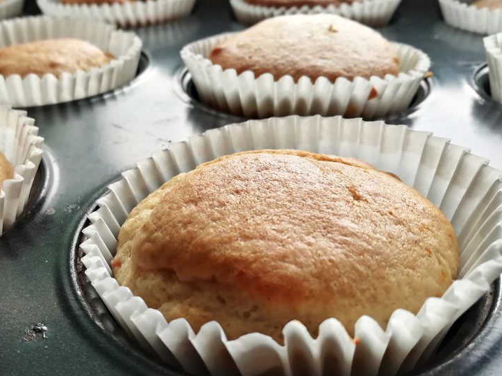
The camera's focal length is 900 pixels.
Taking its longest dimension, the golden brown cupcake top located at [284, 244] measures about 0.06 meters.
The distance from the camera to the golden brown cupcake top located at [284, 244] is 0.15 meters.
